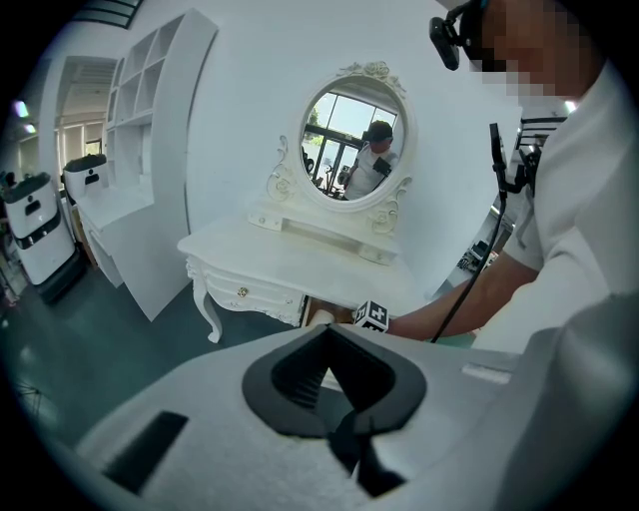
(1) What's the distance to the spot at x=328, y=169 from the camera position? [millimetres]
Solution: 663
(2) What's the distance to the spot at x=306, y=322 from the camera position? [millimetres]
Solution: 445
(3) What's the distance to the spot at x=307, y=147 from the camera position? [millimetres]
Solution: 614
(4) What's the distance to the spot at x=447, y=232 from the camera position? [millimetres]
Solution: 727
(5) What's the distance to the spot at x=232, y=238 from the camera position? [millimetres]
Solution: 558
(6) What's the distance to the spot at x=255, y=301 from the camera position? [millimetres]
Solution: 525
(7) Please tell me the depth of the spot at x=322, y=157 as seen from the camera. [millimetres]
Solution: 639
